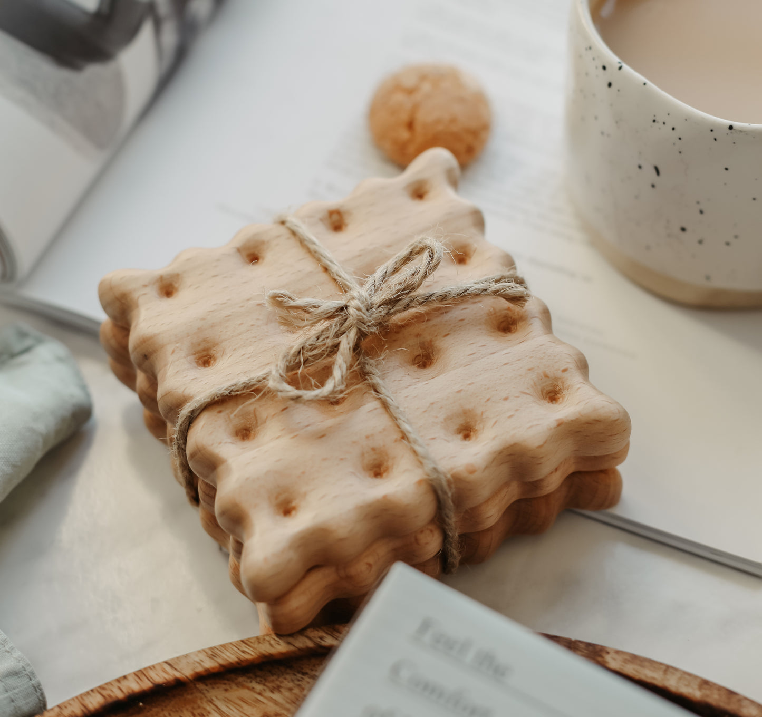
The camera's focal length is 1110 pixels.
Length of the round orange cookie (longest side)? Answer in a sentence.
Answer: At its longest, the round orange cookie measures roughly 3.8 cm.
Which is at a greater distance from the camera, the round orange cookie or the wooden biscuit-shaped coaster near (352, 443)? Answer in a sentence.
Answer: Between the wooden biscuit-shaped coaster near (352, 443) and the round orange cookie, the one that lies farther from the camera is the round orange cookie.
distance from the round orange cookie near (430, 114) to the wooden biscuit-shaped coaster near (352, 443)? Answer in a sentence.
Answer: The distance from the round orange cookie near (430, 114) to the wooden biscuit-shaped coaster near (352, 443) is 13.3 cm.
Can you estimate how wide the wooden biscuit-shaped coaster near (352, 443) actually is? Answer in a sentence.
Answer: The wooden biscuit-shaped coaster near (352, 443) is roughly 11.5 cm across.
